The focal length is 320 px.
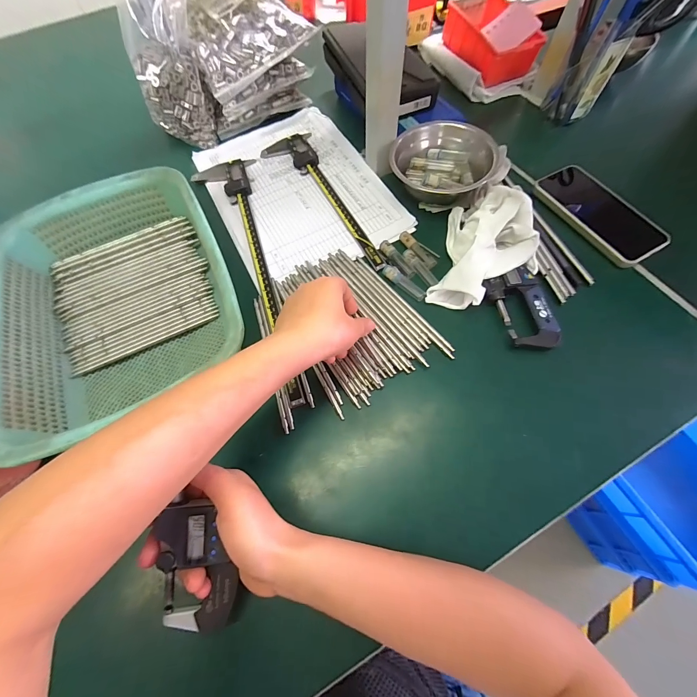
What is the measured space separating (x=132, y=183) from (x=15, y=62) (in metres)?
0.616

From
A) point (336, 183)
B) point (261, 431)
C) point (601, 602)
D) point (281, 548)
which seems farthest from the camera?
point (601, 602)

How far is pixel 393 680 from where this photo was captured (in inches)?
11.81

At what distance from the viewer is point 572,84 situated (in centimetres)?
43.0

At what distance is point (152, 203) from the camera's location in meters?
0.392

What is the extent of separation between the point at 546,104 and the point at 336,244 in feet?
1.259

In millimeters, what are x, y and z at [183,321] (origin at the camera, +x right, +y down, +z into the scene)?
(-188, -31, 362)

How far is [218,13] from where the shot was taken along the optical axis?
0.422 m

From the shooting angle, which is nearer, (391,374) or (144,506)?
(144,506)

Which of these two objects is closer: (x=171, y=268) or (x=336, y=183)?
(x=171, y=268)

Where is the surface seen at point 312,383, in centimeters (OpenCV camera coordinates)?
(-3.8, 3.6, 32.9)

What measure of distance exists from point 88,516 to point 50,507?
0.60 inches

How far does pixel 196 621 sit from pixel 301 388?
19.3 cm

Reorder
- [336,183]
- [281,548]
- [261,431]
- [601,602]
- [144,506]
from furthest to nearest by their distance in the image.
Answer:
[601,602], [336,183], [261,431], [281,548], [144,506]

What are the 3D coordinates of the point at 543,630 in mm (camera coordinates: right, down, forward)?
(125, 181, 204)

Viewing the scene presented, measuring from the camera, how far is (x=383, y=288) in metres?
0.368

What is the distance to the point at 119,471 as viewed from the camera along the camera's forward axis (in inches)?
5.95

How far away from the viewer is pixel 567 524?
0.842m

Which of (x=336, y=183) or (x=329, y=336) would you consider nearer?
(x=329, y=336)

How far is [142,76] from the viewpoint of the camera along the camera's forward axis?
16.88 inches

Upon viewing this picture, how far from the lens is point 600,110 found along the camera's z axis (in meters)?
0.533

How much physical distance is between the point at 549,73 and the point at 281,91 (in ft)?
1.274

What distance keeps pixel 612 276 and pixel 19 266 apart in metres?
0.675
